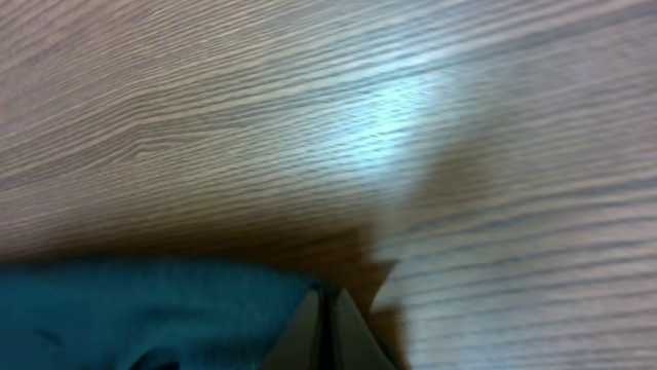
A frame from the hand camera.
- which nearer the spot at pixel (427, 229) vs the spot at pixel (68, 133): spot at pixel (427, 229)
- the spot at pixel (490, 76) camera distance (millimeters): 181
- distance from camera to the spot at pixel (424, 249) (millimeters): 203
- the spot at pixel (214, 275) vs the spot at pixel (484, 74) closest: spot at pixel (484, 74)
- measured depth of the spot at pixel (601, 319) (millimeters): 182
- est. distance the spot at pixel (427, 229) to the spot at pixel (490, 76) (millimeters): 93
